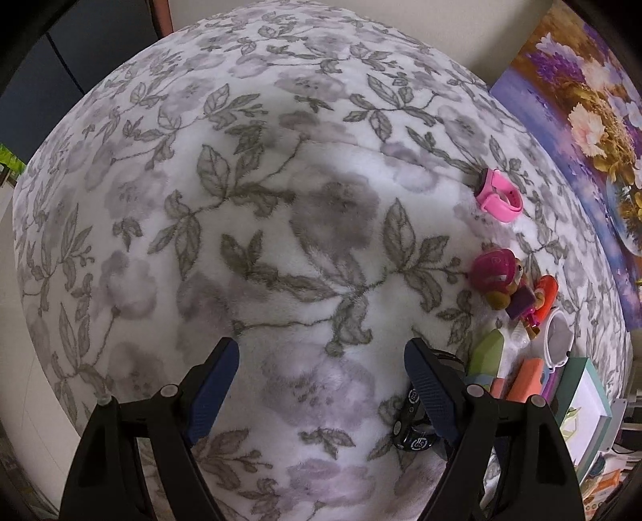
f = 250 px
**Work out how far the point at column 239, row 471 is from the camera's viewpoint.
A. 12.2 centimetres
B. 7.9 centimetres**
A. 12.2 centimetres

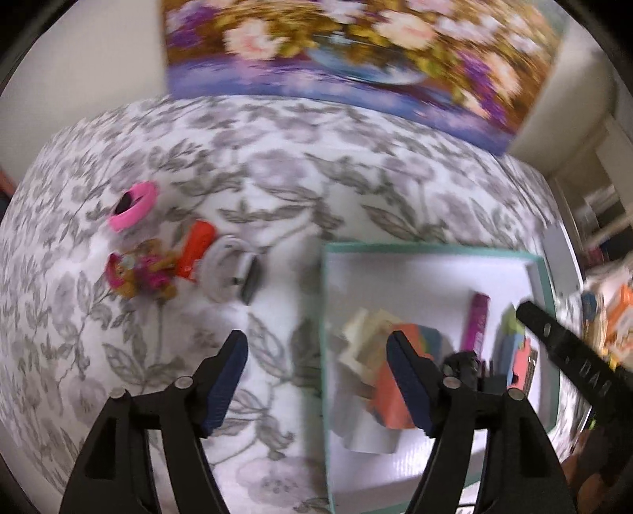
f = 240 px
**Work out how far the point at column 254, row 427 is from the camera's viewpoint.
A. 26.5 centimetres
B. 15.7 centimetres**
B. 15.7 centimetres

